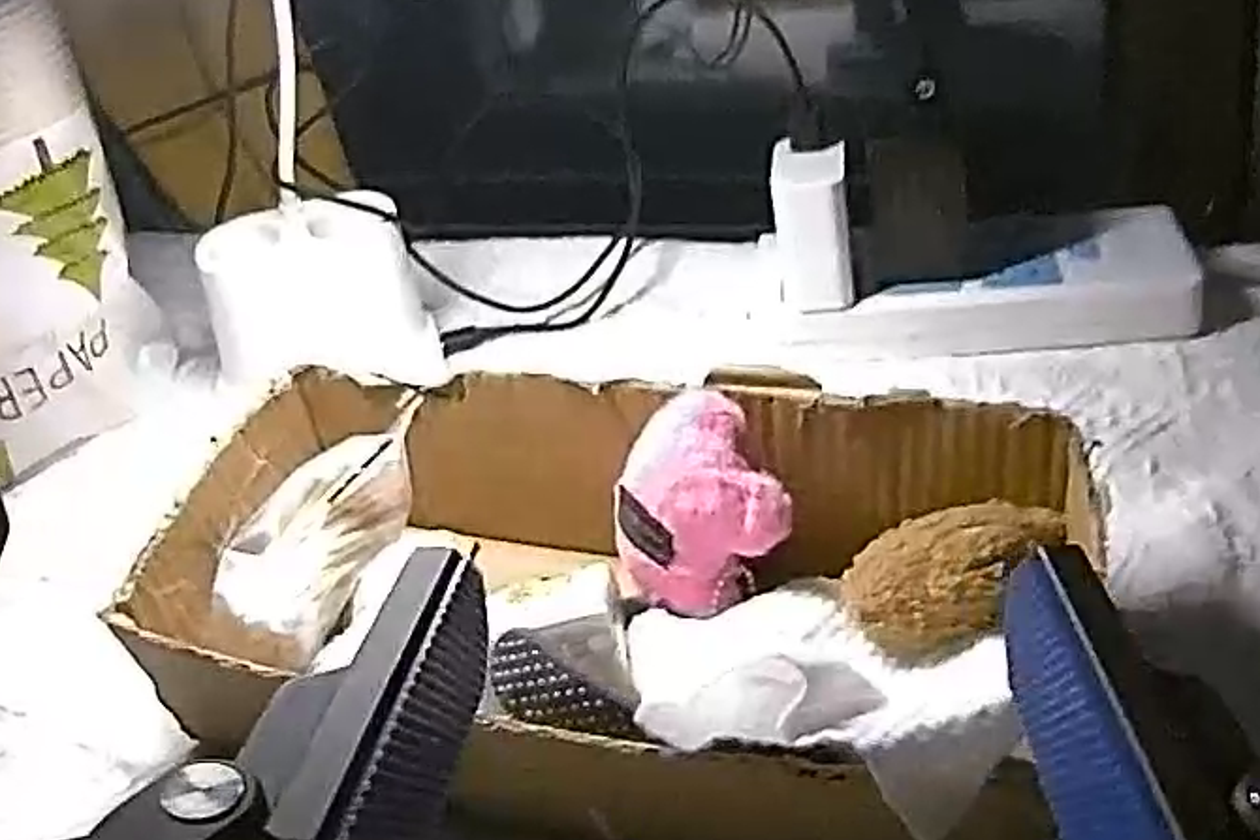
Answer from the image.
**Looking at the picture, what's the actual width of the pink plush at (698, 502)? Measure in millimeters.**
50 mm

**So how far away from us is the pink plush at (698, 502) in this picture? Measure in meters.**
0.317 m

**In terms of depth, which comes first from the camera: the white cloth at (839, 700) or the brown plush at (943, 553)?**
the white cloth

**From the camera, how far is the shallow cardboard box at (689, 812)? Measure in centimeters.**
24.8 cm

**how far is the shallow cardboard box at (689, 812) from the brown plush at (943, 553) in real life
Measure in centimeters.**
8.8 cm

